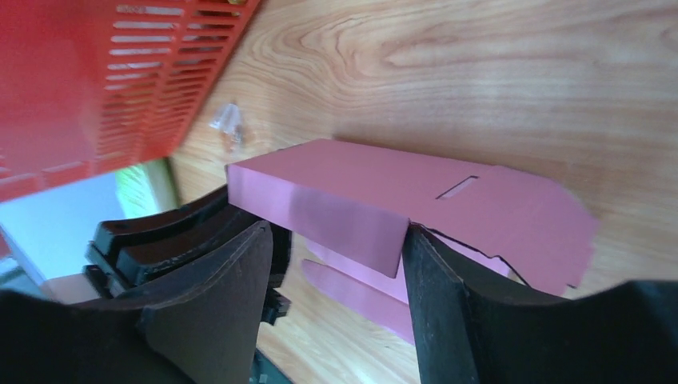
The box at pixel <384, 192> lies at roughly 15.0 cm from the camera.
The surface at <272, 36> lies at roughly 28.2 cm from the camera.
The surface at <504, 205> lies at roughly 13.7 cm from the camera.
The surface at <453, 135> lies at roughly 18.7 cm from the camera.
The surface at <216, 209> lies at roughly 20.4 cm from the camera.
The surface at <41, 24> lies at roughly 19.4 cm from the camera.
